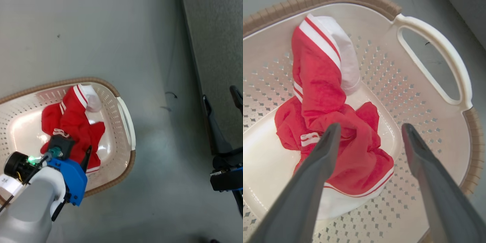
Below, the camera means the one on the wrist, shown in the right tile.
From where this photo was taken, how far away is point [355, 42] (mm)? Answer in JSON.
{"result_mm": 197}

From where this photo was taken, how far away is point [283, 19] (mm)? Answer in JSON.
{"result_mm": 149}

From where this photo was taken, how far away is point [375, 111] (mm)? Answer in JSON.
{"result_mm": 243}

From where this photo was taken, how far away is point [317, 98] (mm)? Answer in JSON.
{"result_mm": 177}

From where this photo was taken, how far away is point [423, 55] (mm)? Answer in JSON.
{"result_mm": 312}

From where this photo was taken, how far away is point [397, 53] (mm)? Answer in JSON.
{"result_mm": 180}

